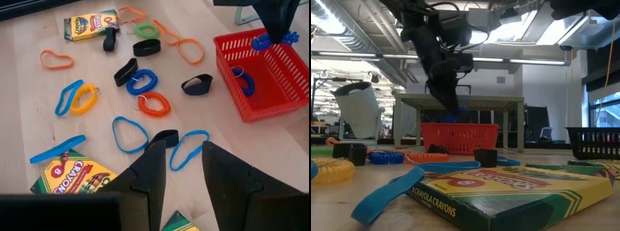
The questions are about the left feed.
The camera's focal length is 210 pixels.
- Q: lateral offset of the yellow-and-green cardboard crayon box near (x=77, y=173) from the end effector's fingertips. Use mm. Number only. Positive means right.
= -132
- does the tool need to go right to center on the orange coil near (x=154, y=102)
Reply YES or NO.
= NO.
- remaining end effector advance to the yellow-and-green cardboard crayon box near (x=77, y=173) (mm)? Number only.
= 139
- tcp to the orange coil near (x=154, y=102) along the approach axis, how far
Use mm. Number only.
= 238
